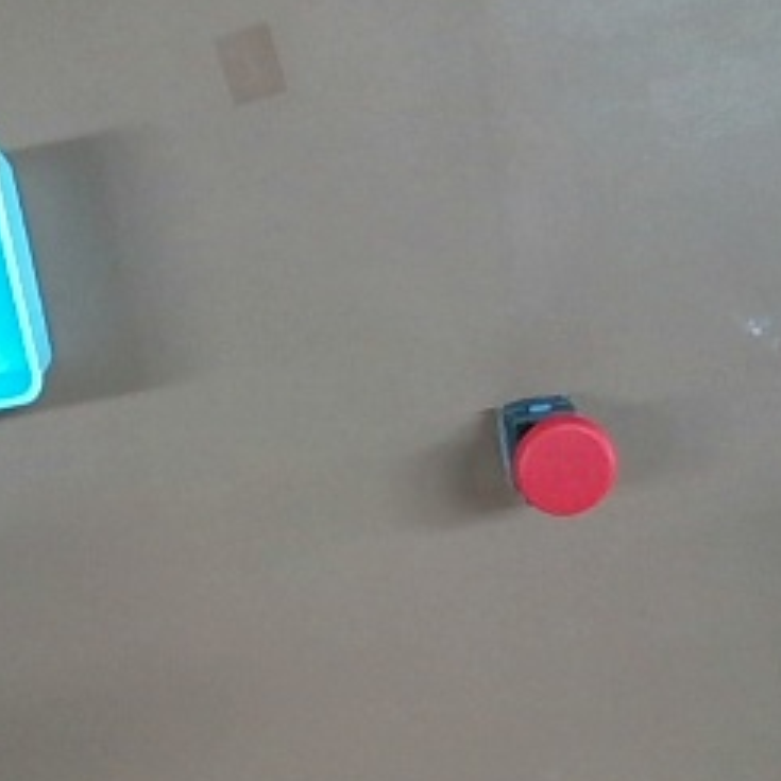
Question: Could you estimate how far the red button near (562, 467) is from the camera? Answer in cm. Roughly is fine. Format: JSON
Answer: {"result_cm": 48}

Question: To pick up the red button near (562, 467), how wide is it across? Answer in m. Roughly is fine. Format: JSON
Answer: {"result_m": 0.04}

